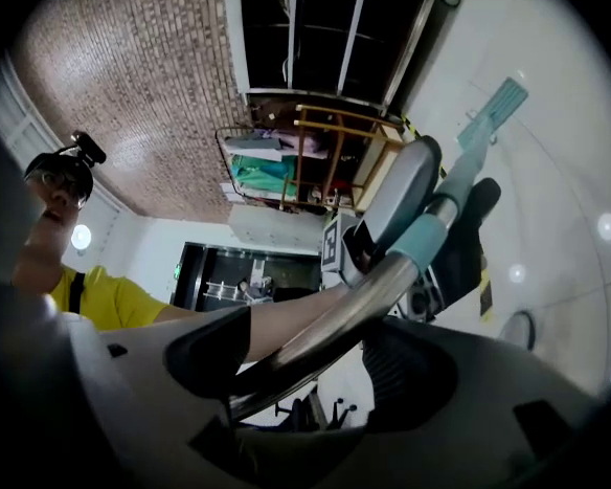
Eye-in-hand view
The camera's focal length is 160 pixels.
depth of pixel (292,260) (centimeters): 354.7
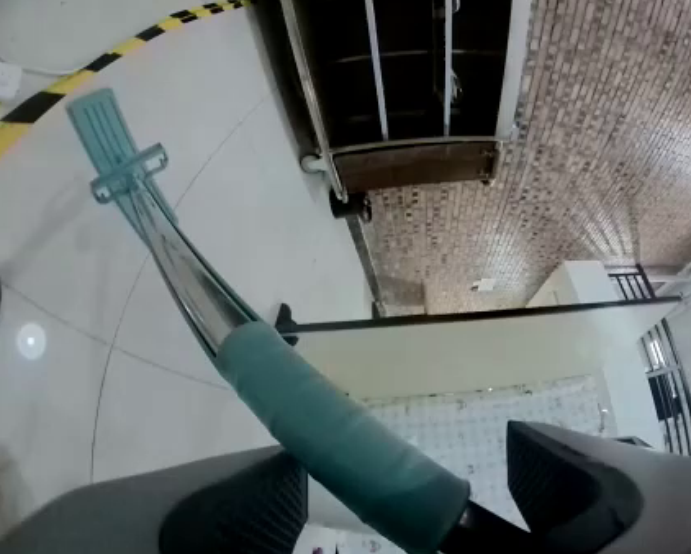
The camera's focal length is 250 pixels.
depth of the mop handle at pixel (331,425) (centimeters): 8.4
